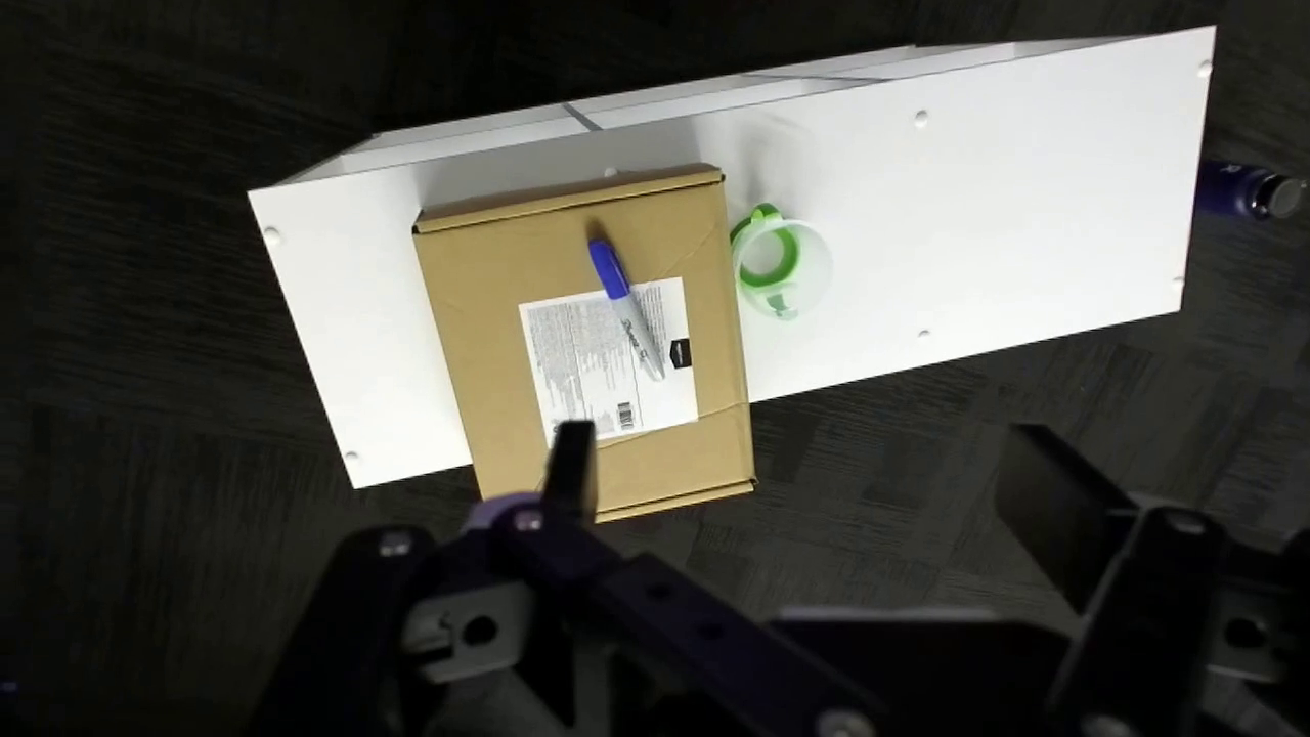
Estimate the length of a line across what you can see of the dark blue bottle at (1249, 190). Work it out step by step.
Actual span ≈ 8.8 cm
Opposite edges: (1246, 218), (1253, 166)
Span in the image = √((1253 - 1246)² + (218 - 166)²) = 52 px
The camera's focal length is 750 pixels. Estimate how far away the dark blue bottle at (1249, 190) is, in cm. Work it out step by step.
Depth = focal length · actual span / span in the image = 750 · 8.8 / 52 = 126.9 cm
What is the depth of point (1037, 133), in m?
0.732
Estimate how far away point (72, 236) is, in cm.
118.7
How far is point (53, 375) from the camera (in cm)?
126.2
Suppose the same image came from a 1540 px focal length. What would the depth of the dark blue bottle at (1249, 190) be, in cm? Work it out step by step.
Depth = focal length · actual span / span in the image = 1540 · 8.8 / 52 = 260.6 cm
